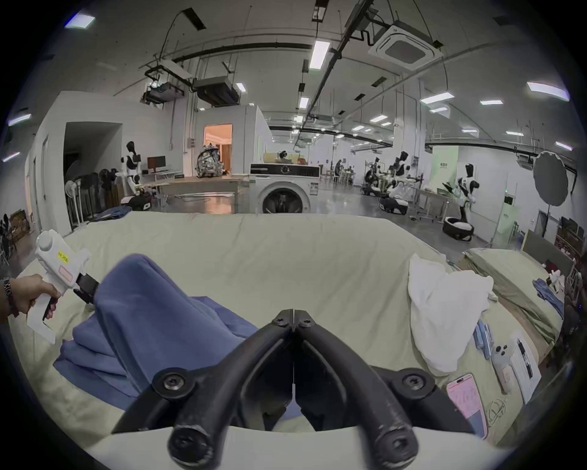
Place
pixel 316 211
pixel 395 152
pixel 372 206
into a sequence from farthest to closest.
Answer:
pixel 395 152, pixel 372 206, pixel 316 211

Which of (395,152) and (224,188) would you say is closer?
(224,188)

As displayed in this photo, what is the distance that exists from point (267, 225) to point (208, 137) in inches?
267.11

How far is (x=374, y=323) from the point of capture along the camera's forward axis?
290 millimetres

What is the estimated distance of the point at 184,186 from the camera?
3.730 feet

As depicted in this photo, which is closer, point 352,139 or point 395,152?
point 395,152

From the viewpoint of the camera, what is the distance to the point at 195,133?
16.700 ft

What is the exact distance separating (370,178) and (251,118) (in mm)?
5004

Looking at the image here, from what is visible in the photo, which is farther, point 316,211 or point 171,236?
point 316,211

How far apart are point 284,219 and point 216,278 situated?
0.51m

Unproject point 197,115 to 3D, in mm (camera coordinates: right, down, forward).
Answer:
(-3564, -4439, 4825)

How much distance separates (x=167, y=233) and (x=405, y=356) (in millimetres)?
865

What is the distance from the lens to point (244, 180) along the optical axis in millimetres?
1344

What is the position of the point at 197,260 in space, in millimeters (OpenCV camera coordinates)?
(-281, 75, 458)

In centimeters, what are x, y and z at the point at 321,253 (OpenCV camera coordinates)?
(8.8, 5.8, 54.0)

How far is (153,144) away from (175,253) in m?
6.08

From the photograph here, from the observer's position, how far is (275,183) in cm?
138.3

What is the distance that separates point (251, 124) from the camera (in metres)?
5.29

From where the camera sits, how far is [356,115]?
6522 mm

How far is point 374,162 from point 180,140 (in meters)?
7.05

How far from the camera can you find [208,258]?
1.555 feet

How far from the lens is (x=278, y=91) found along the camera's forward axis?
592.4 centimetres

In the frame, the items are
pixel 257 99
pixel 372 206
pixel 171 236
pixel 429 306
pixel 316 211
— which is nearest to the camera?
pixel 429 306
